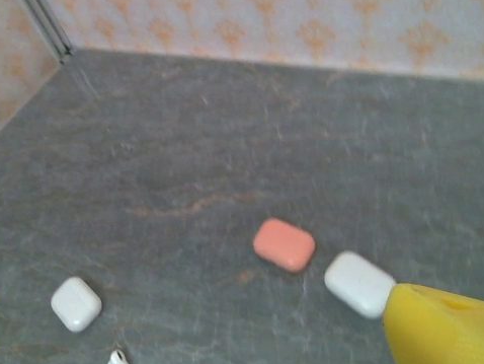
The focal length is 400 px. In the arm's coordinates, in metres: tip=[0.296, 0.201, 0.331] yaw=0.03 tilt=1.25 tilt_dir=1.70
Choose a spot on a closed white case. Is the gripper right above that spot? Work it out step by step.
Closed white case: pixel (359, 283)
Where the gripper would land: below the image
Error right in the image ≈ 0.080 m
Error up in the image ≈ 0.128 m
Image right, in the arm's axes = (cos(yaw), sin(yaw)) = (cos(0.03), sin(0.03)) = (1.000, 0.030)
Image up, in the arm's axes = (-sin(yaw), cos(yaw)) = (-0.030, 1.000)
Move = error right × image right + error up × image up = 0.080 × (1.000, 0.030) + 0.128 × (-0.030, 1.000) = (0.076, 0.130) m
Goal = tip + move = (0.296, 0.201) + (0.076, 0.130) = (0.372, 0.331) m
Length of the move = √(0.076² + 0.130²) = 0.151 m
Lined up (within 0.02 m)? 0.151 ≥ 0.02, so no
